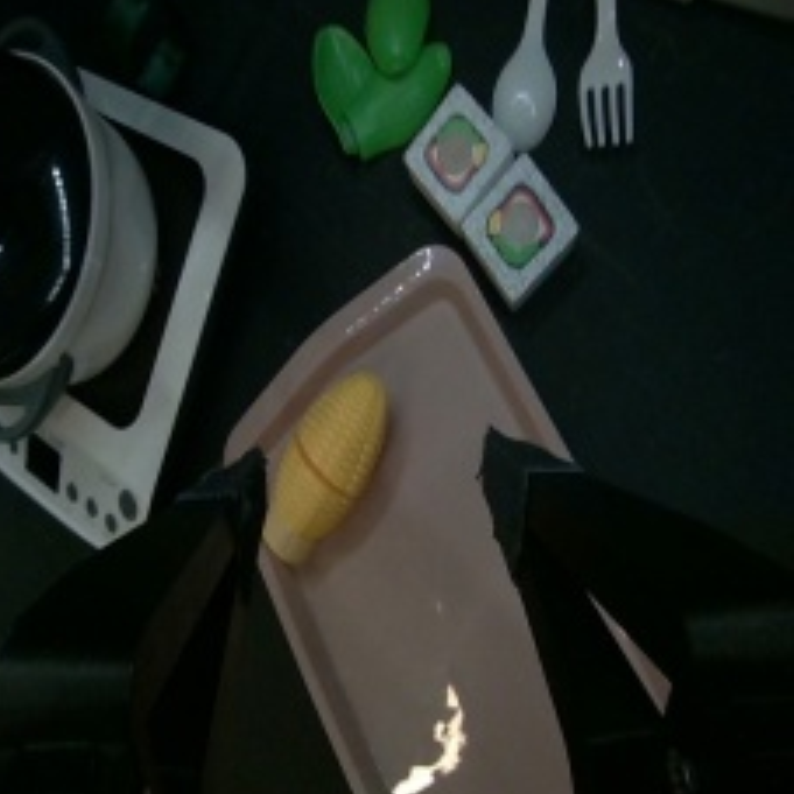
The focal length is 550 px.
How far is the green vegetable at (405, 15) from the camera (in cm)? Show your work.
True span ≈ 3.0 cm
Endpoints: (369, 15), (428, 15)
Apparent span = 428 - 369 = 59 px
Depth = focal length * true span / apparent span = 550 * 3.0 / 59 = 28.0 cm
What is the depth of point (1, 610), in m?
0.340
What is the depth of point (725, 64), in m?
0.238
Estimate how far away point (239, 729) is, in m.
0.284
